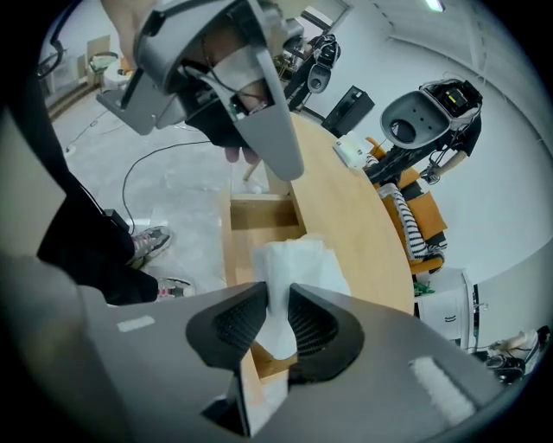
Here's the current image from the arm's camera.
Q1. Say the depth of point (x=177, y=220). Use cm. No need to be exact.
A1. 52

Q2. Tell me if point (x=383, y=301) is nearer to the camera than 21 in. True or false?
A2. true

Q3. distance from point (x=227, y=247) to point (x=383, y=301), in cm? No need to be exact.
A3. 36

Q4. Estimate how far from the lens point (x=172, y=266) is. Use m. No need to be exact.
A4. 0.43

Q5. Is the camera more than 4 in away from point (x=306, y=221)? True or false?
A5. true

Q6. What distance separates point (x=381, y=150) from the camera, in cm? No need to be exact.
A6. 150

